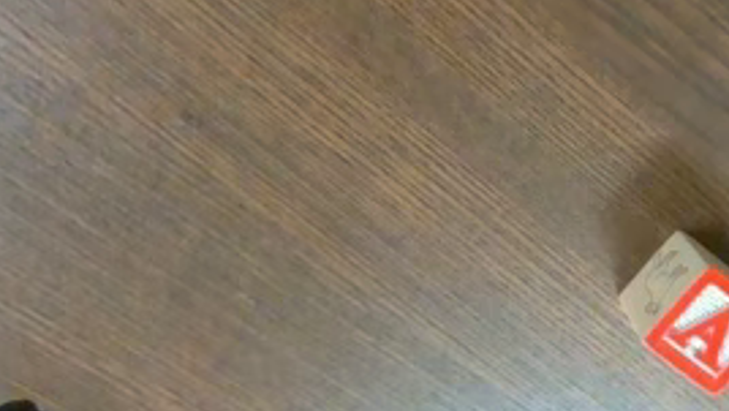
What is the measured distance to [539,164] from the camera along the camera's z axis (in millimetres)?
262

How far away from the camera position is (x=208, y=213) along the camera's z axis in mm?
272

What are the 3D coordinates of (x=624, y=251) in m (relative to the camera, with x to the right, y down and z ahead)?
(0.081, 0.015, 0.269)

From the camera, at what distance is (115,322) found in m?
0.28

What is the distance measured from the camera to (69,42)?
0.26 metres

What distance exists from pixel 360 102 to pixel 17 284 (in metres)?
0.12

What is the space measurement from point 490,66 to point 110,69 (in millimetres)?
108

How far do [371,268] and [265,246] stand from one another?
0.106ft

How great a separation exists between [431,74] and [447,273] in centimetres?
6.2

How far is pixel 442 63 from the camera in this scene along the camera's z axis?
0.25m

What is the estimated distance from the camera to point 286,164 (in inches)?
10.49

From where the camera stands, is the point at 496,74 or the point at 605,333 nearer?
the point at 496,74

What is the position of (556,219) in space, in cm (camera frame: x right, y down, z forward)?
(5.9, 0.4, 26.7)

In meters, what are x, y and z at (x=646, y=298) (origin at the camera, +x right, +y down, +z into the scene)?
(0.085, 0.028, 0.259)

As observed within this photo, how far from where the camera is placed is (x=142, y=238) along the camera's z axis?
276 millimetres

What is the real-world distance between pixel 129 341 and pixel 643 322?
0.16 m

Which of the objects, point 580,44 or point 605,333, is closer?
point 580,44

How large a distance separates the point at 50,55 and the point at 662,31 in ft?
0.57

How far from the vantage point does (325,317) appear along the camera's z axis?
0.922 feet

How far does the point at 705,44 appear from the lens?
248 millimetres
